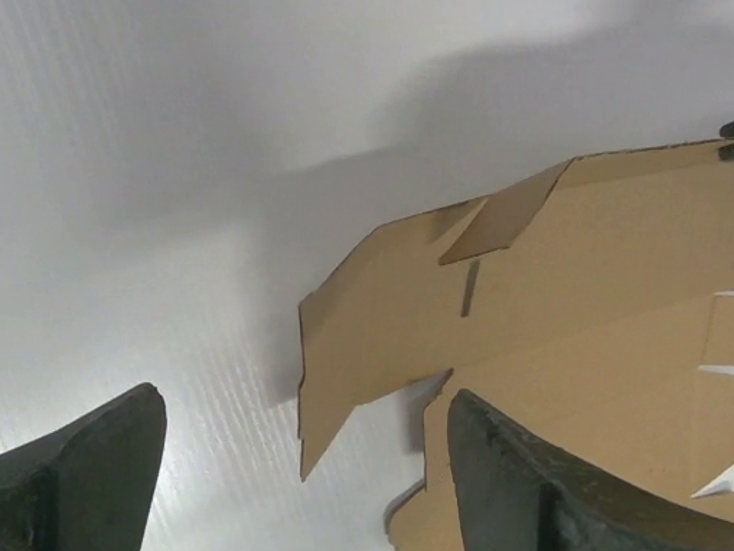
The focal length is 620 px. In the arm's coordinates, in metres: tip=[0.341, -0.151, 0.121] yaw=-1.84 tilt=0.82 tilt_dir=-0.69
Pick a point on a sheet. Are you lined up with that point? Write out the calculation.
Sheet: at (584, 292)
Spot straight below the gripper: (203, 325)
Offset right in the image ≈ 0.189 m
Offset up in the image ≈ 0.008 m
Image right, in the arm's axes = (cos(yaw), sin(yaw)) = (cos(-1.84), sin(-1.84)) = (-0.266, -0.964)
Image up, in the arm's axes = (-sin(yaw), cos(yaw)) = (0.964, -0.266)
Move = offset right * image right + offset up * image up = 0.189 * (-0.266, -0.964) + 0.008 * (0.964, -0.266) = (-0.043, -0.184) m
Goal = tip + move = (0.341, -0.151) + (-0.043, -0.184) = (0.298, -0.335) m
Distance to move = sqrt((-0.043)^2 + (-0.184)^2) = 0.189 m
Lined up (within 0.02 m)? 0.189 >= 0.02, so no
